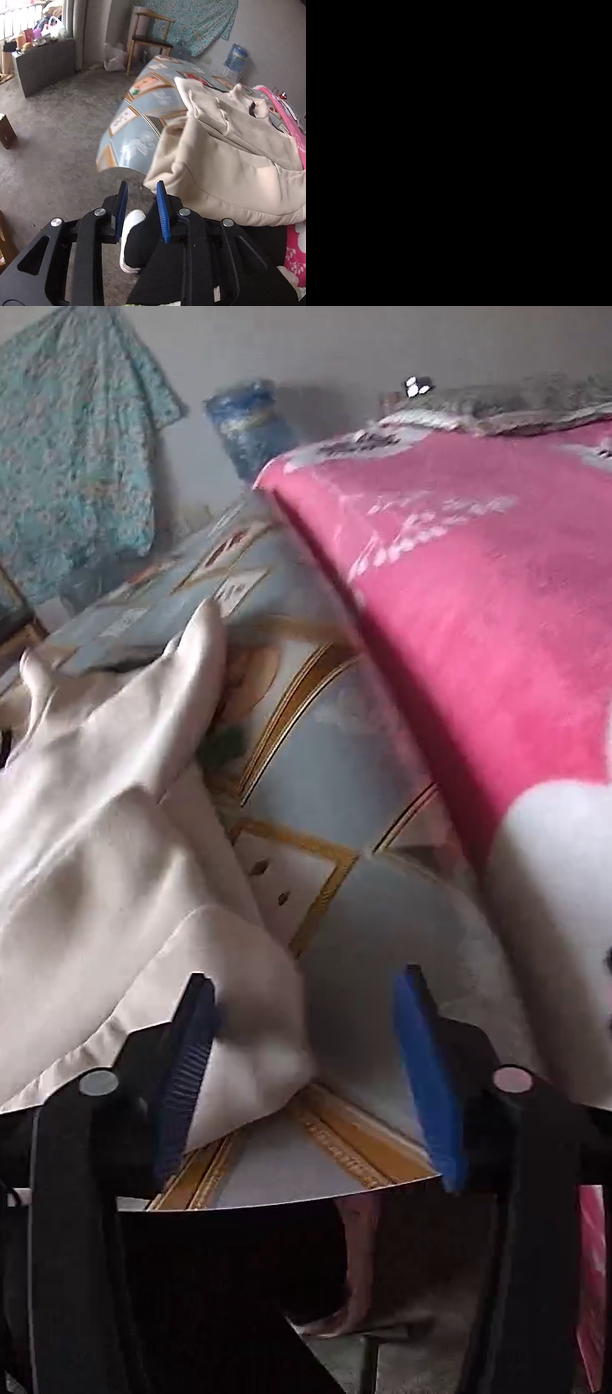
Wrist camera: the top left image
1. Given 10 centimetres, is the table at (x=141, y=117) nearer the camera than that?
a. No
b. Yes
a
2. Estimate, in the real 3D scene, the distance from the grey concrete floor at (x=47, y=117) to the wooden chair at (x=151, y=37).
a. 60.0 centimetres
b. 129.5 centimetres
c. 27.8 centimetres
b
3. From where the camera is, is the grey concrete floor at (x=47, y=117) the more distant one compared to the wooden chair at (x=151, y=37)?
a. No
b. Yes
a
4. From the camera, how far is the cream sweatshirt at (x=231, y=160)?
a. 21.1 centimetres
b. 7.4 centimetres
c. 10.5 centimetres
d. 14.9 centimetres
a
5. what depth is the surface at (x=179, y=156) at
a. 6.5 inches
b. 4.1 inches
a
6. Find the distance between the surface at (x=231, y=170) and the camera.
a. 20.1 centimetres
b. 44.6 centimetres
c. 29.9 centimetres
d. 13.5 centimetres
a
